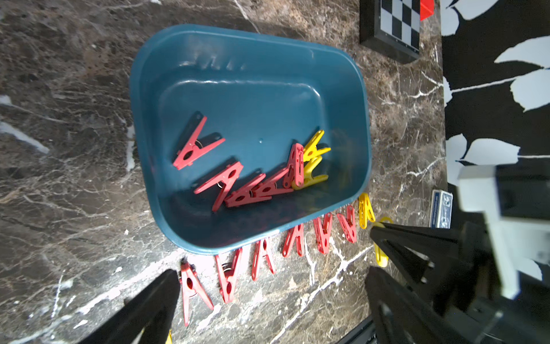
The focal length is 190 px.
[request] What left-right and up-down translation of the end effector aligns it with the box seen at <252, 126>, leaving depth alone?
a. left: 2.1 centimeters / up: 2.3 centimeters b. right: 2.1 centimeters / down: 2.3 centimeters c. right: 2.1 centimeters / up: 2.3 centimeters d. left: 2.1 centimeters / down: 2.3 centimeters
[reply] a
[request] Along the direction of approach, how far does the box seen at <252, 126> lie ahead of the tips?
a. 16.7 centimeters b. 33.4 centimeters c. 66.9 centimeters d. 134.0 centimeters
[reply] a
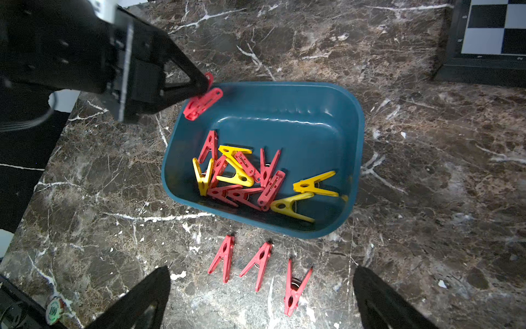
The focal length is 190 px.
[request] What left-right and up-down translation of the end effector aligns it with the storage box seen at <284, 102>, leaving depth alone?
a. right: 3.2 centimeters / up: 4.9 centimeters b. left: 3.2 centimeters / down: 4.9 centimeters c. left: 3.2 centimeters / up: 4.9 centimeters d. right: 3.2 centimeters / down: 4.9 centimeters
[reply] a
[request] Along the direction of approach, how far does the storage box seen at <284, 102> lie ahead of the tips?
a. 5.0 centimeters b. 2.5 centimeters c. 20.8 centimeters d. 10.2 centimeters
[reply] c
